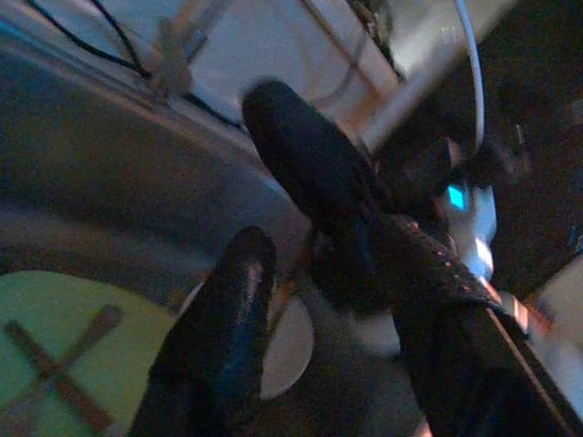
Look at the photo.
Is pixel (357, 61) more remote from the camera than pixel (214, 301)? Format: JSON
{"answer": true}
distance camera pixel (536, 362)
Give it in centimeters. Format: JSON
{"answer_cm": 5.8}
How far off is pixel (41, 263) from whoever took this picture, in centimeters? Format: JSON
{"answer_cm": 36.0}
